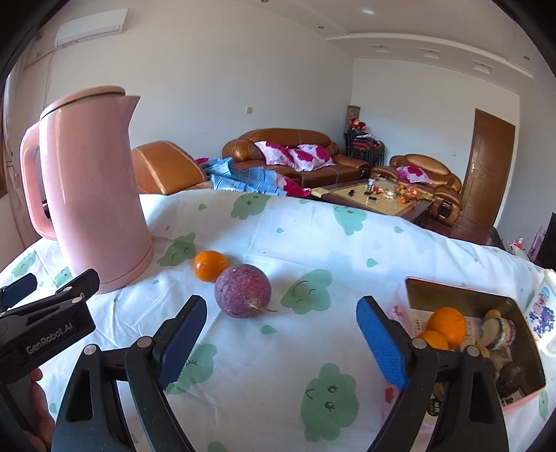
> How wide is the purple passion fruit, so I know how far to open the claw?
0.051 m.
> How far does the purple passion fruit lie from the point of view of this shot?
0.173 m.
